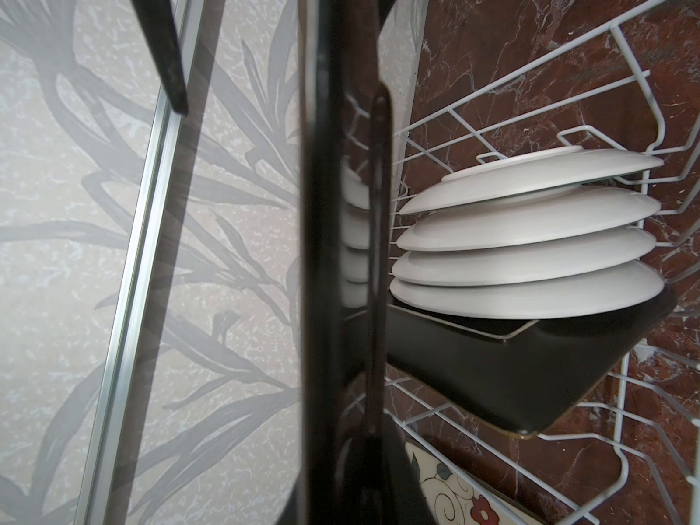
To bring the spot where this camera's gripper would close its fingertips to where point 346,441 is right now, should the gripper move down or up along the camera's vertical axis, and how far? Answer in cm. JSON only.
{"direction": "up", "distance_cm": 1.7}

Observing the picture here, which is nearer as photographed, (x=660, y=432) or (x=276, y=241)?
(x=660, y=432)

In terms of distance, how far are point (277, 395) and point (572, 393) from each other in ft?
1.578

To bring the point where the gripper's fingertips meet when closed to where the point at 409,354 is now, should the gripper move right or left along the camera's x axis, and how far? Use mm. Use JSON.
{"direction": "right", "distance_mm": 35}

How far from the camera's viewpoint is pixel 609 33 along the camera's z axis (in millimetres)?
297

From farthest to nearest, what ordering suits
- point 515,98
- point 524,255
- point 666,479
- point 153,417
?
point 153,417, point 515,98, point 666,479, point 524,255

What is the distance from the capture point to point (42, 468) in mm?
380

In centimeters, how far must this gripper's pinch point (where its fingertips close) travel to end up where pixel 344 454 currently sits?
3.8

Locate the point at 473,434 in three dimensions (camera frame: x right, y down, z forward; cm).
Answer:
(15.3, 19.8, 35.9)

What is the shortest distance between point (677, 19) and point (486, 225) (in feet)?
0.910

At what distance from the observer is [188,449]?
1.501 feet

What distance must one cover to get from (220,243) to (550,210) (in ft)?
1.434

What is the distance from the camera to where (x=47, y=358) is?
1.241 ft

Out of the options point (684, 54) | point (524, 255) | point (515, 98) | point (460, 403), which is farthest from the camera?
point (515, 98)

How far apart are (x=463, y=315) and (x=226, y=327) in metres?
0.402

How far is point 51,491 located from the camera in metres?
0.384

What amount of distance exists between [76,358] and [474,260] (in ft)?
1.618

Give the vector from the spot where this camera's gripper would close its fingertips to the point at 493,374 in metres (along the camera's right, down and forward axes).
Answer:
(0.069, 0.001, 0.049)

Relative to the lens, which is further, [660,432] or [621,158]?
[660,432]

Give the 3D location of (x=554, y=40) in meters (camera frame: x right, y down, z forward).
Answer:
(0.248, -0.250, 0.346)

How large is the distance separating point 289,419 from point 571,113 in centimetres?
58.7

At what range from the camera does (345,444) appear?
0.194 ft

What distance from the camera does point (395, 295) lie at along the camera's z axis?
243 mm

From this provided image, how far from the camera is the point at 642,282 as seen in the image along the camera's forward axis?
16.9 cm

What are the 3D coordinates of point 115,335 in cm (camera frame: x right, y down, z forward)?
(-29.1, 8.5, 37.5)

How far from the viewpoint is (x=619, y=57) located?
28.6 cm

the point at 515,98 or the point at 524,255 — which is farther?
the point at 515,98
